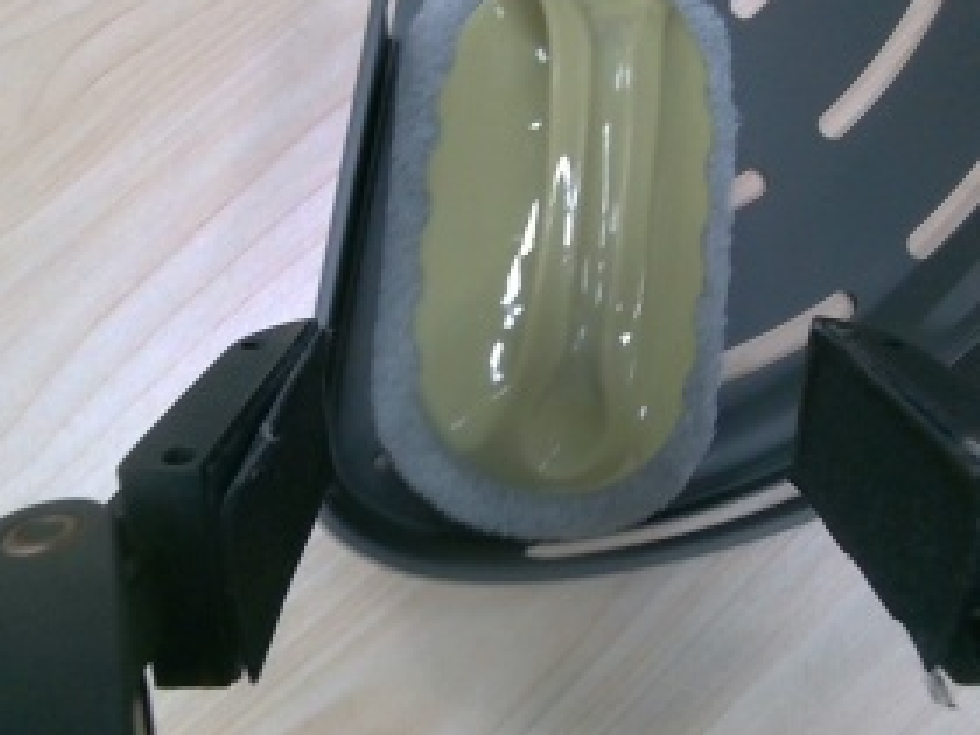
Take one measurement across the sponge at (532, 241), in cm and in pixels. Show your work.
True size ≈ 7.7 cm
Endpoints: (382, 230), (724, 256)
Size in the image = √((724 - 382)² + (256 - 230)²) = 343 px
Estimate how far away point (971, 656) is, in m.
0.072
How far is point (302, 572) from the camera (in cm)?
18.7
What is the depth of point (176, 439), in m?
0.071
